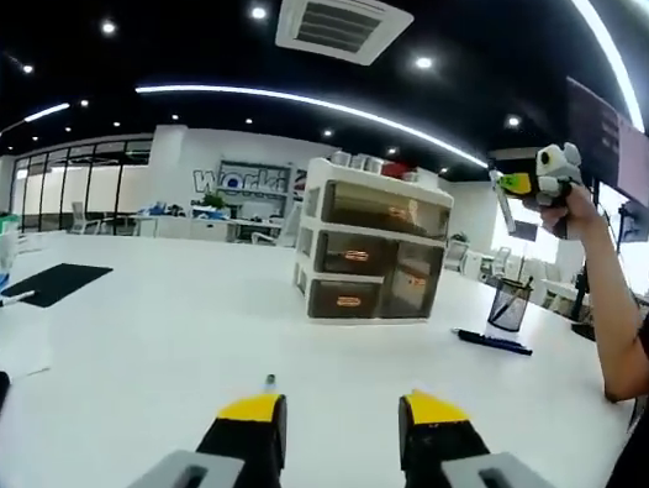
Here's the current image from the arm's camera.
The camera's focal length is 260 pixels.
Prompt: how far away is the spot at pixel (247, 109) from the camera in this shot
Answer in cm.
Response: Approximately 421.8 cm.

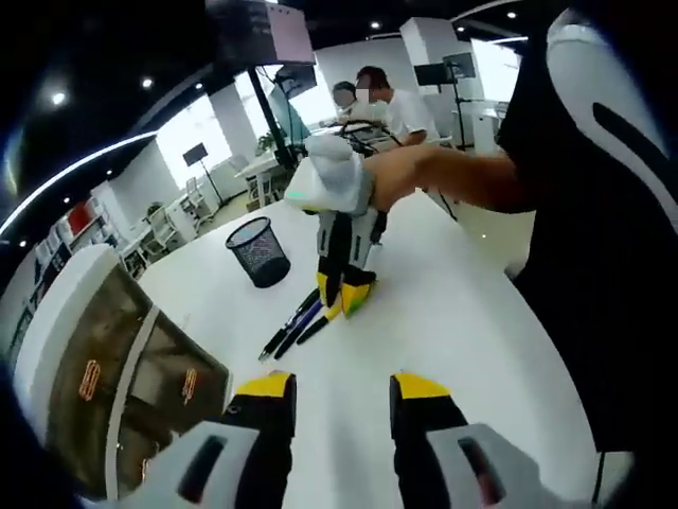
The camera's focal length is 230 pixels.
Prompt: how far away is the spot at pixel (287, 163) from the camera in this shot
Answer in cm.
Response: Approximately 82.6 cm.

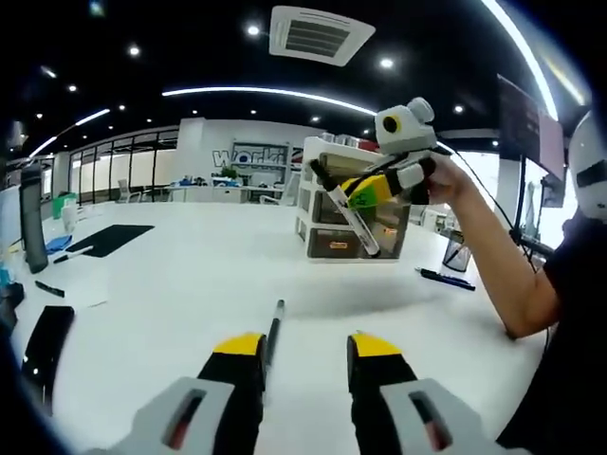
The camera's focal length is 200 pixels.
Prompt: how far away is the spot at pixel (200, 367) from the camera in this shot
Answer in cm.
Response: Approximately 13.0 cm.

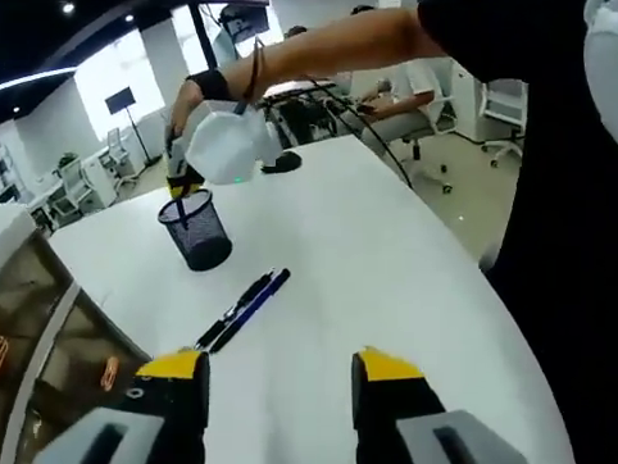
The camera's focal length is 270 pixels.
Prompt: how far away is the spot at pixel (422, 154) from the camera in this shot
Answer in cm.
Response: Approximately 228.6 cm.

